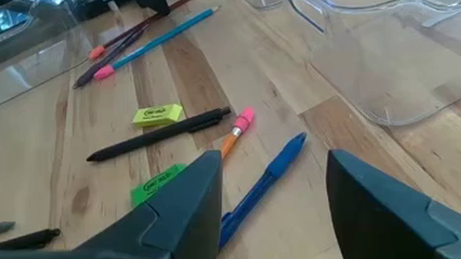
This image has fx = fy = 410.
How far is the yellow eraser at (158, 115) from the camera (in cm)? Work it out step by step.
Real size ≈ 5.1 cm
Edges: (132, 120), (181, 112)
Size in pixels = √((181 - 132)² + (120 - 112)²) = 50 px
Depth = focal length × real size / size in pixels = 410 × 5.1 / 50 = 41.8 cm
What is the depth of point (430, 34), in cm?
23.8
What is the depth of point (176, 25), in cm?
55.1
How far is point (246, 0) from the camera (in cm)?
53.9
